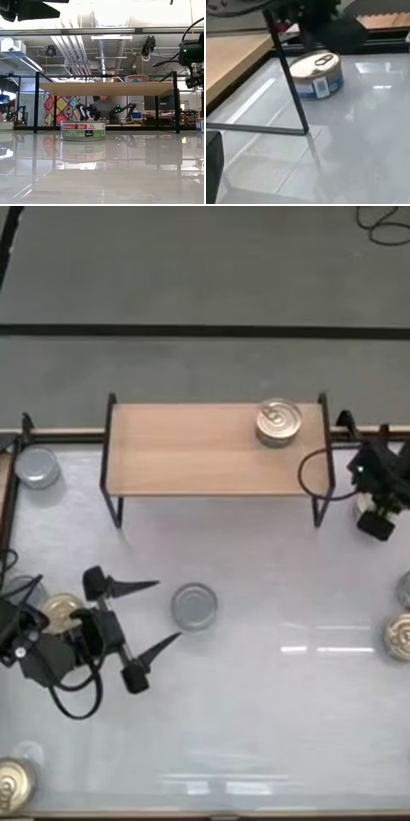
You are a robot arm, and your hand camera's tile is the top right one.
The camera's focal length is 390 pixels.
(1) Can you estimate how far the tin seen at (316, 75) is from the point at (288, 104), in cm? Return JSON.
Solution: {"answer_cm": 6.5}
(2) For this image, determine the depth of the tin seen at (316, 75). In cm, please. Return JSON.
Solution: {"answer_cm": 57.9}
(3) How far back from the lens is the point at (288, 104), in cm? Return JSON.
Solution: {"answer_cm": 60.5}
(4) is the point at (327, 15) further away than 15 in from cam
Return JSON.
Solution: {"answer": true}
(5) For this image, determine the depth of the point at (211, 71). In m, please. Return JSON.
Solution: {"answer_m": 0.408}
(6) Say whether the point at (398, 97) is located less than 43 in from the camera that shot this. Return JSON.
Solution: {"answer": true}
